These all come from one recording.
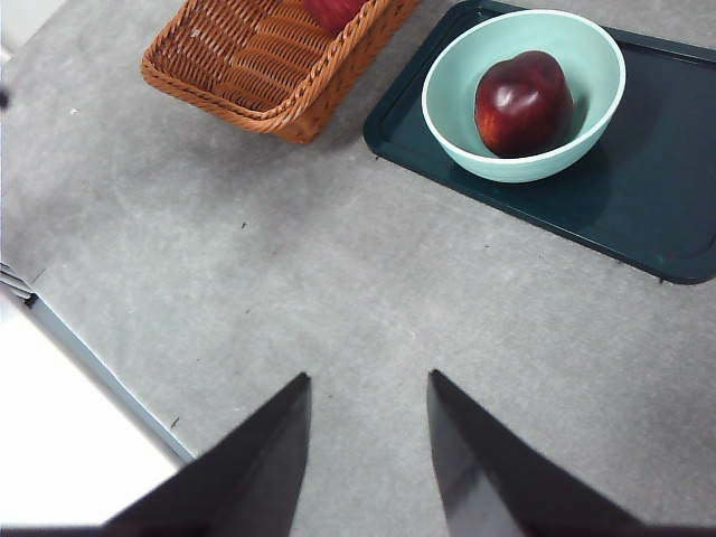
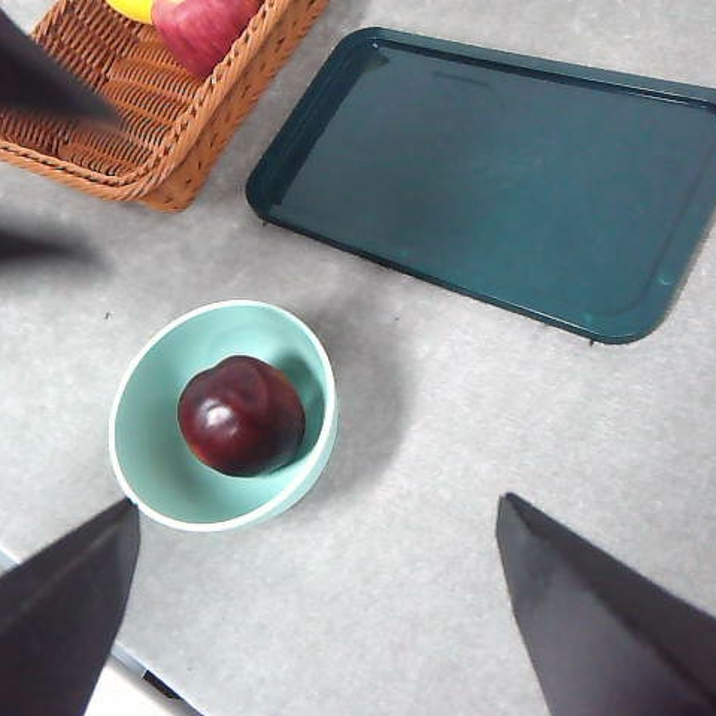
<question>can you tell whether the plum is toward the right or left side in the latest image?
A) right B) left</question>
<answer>B</answer>
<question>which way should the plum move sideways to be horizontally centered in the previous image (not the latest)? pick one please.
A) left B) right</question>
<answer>A</answer>
